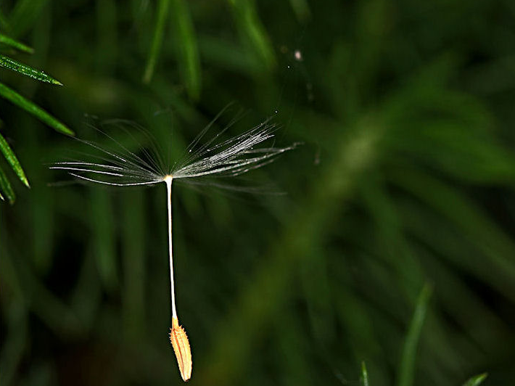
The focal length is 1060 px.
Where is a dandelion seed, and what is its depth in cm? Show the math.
Location: (167, 173)
Edges: (183, 379), (226, 107)
Size in the image = sqrt((226 - 183)^2 + (379 - 107)^2) = 275 px
Real size: about 1.8 cm
Distance = focal length * real size / size in the image = 1060 * 1.8 / 275 = 6.9 cm
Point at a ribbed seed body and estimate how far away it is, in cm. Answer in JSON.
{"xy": [181, 349], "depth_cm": 5.9}
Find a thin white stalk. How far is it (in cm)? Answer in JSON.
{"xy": [170, 242], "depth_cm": 5.9}
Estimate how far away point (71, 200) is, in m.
0.09
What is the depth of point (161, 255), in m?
0.10
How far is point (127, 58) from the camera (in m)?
0.09
